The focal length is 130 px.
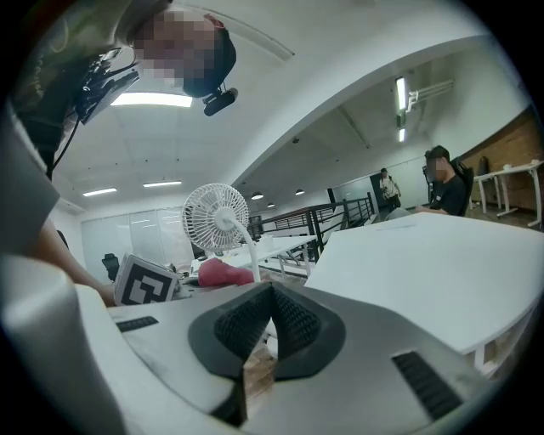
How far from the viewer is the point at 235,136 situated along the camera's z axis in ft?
9.060

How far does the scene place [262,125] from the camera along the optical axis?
6.615ft

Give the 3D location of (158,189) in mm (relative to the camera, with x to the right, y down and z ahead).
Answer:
(-4269, -997, 3850)

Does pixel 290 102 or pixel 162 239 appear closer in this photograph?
pixel 290 102

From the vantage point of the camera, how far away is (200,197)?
0.225m

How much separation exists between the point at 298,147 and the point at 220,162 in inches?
104.08

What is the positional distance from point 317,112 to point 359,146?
4997 millimetres

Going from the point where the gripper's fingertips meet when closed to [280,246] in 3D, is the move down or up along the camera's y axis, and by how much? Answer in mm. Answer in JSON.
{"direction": "down", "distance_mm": 140}

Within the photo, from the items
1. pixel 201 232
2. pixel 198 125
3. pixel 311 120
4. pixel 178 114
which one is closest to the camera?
pixel 201 232

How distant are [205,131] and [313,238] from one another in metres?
3.684

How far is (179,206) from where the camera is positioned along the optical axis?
4.309 metres

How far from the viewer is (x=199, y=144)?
3.188 m

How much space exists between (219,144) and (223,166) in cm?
74.3

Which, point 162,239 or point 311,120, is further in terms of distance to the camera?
point 162,239

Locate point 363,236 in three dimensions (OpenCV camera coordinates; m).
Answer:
(0.413, 0.096, 0.497)

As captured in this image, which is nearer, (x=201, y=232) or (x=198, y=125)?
(x=201, y=232)

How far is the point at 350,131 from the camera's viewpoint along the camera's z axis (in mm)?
3468

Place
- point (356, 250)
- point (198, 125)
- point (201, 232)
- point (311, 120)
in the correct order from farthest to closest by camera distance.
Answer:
1. point (198, 125)
2. point (311, 120)
3. point (356, 250)
4. point (201, 232)

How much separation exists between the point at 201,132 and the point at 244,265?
3.717m

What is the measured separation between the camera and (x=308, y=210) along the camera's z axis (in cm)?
165.8

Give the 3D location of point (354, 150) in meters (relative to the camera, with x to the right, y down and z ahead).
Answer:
(3.679, -2.875, 4.738)

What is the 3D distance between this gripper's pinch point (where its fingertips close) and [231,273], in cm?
13.7

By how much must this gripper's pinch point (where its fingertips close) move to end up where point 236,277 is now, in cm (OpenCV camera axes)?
(-5.6, 6.1, 10.9)

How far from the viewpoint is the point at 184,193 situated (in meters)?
4.469

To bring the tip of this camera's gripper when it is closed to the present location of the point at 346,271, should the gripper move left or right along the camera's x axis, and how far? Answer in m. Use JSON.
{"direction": "right", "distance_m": 0.192}

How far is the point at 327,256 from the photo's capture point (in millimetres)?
412

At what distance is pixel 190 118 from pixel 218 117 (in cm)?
66.4
